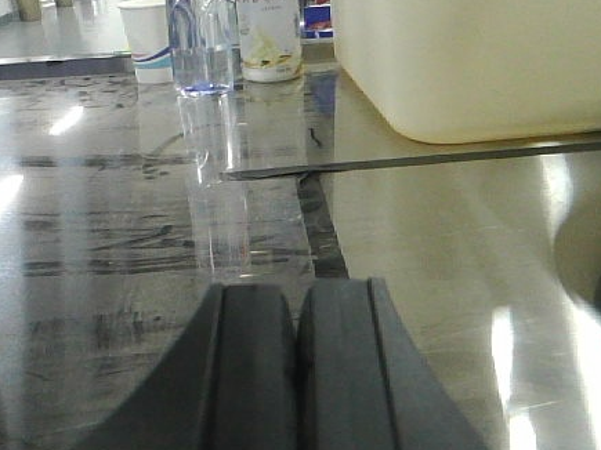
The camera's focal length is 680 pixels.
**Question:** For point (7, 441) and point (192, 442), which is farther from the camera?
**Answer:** point (7, 441)

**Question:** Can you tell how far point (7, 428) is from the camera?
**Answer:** approximately 9.8 inches

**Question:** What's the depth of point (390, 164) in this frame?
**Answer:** approximately 18.4 inches

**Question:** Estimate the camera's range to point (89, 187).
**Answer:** approximately 18.2 inches

